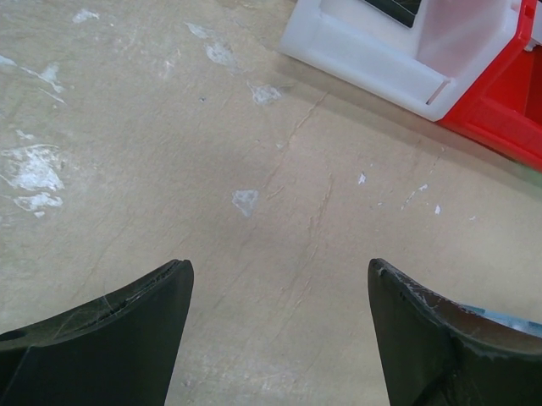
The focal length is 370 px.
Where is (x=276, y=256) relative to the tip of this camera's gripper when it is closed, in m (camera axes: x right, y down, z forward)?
(0.001, 0.008, 0.084)

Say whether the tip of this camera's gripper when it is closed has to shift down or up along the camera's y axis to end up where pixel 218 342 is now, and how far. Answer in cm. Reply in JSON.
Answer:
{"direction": "down", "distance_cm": 5.7}

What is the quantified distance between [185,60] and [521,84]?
0.28 meters

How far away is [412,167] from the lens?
26.6 centimetres

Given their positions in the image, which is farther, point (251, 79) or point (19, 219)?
point (251, 79)

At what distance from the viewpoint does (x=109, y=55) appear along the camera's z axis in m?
0.21

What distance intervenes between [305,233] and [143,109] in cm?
12.2

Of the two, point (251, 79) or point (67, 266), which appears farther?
point (251, 79)

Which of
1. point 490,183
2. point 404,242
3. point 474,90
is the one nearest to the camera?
point 474,90

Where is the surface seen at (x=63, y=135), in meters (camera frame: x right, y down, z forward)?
(-0.109, -0.035, 0.199)

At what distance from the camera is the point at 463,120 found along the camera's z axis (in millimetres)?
236

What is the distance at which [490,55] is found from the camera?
0.20 metres

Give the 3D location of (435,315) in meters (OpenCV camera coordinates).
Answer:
(0.040, 0.027, 0.084)

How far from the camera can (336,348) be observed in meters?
0.24

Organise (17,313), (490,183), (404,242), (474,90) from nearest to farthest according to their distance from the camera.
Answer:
(17,313) → (474,90) → (404,242) → (490,183)

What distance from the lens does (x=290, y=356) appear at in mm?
232

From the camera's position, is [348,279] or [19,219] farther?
[348,279]

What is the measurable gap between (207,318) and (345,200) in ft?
0.39

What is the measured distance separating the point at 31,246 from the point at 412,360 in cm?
18.9

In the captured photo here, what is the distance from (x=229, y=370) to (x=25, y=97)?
187 mm

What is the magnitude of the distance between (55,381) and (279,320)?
175 mm

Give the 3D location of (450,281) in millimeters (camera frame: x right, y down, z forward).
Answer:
(141, 62, 274)

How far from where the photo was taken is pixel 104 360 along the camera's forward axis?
83 millimetres

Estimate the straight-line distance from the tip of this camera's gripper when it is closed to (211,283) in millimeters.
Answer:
84

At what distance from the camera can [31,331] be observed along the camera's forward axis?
79mm

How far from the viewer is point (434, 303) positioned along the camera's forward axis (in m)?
0.09

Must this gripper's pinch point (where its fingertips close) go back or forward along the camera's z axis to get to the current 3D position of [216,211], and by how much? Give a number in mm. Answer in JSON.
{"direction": "forward", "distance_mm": 74}
